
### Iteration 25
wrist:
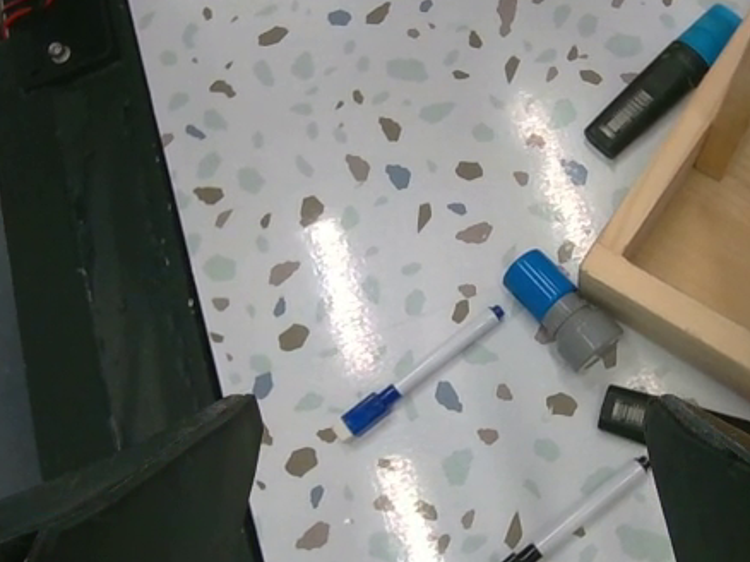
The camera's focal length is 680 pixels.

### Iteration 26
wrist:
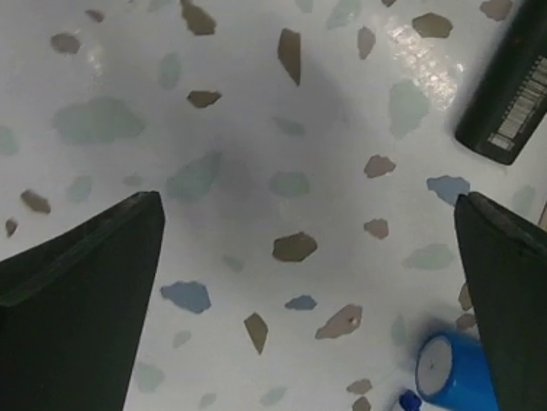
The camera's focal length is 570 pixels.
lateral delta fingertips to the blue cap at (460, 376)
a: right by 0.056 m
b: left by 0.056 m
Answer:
a: right by 0.056 m
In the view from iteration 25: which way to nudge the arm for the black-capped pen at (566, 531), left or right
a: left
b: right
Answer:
b: right
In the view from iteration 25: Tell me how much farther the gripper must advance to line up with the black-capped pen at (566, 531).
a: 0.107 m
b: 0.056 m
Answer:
b: 0.056 m
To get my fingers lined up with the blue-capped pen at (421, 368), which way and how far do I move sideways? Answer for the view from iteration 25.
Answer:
left by 0.017 m
